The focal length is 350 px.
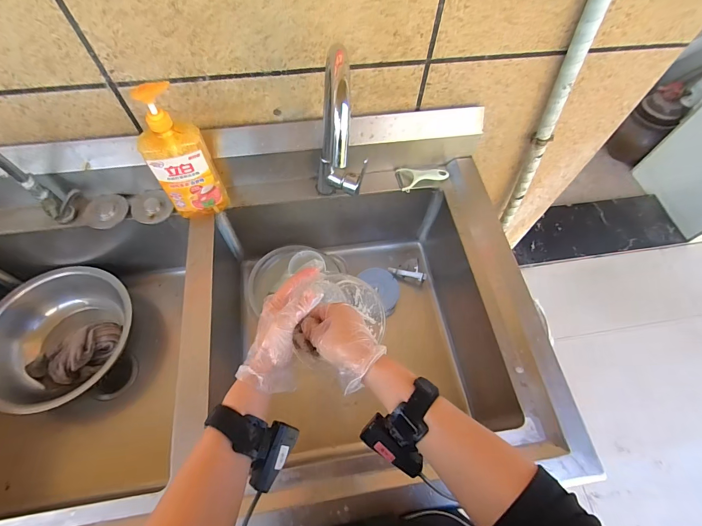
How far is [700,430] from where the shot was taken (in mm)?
1169

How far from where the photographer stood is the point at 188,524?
0.975ft

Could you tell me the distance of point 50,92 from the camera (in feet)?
1.93

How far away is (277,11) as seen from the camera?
1.758 ft

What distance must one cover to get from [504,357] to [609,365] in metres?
1.06

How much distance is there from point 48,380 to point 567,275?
5.915 feet

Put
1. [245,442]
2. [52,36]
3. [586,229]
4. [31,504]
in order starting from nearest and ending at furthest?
[245,442] < [52,36] < [31,504] < [586,229]

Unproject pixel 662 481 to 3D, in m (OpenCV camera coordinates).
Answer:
(0.918, 0.646, 1.034)

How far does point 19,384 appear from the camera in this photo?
0.76 meters

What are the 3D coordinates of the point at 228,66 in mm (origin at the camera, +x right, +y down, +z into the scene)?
(-208, -334, 596)

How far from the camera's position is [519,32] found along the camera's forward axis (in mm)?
619

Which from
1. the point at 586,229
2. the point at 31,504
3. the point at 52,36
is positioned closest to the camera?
the point at 52,36

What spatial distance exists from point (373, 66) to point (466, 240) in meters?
0.38

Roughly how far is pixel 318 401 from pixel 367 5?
0.78 m

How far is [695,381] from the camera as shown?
120.0 cm

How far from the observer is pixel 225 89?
2.073 ft

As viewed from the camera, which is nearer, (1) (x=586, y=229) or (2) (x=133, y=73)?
(2) (x=133, y=73)

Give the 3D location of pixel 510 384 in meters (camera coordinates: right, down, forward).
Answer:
(0.273, 0.208, 0.599)

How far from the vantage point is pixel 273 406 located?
78.4 centimetres

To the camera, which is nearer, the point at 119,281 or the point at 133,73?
the point at 133,73

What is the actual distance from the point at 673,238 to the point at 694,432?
77.8 centimetres

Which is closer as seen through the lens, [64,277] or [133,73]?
[133,73]

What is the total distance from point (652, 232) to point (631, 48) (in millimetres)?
1195
